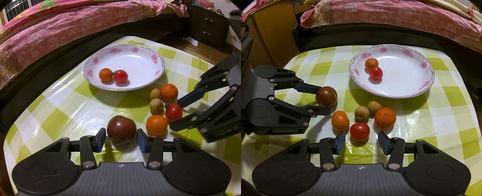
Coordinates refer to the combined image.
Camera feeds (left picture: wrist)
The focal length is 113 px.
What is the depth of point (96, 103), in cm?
21.3
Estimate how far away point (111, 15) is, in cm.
30.5
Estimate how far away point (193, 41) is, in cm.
97.9
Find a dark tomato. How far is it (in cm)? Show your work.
Position in the image: (121, 129)
Opposite edges: (106, 129), (136, 129)
Apparent size = 136 - 106 = 30 px
Actual size ≈ 3.8 cm
Distance from the camera = focal length × actual size / apparent size = 113 × 3.8 / 30 = 14.3 cm
